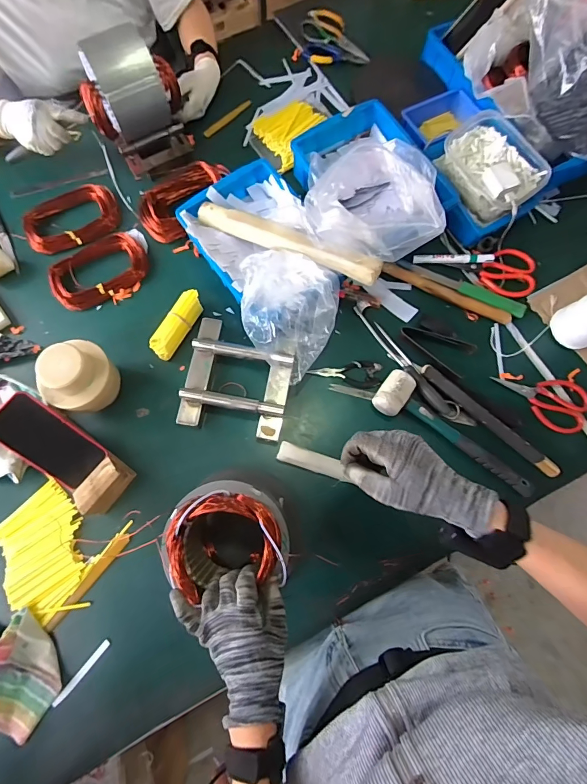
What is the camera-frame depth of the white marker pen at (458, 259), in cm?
73.3
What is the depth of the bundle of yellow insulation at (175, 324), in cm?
71.0
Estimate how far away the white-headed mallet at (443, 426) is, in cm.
64.3
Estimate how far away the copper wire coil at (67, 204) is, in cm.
78.6
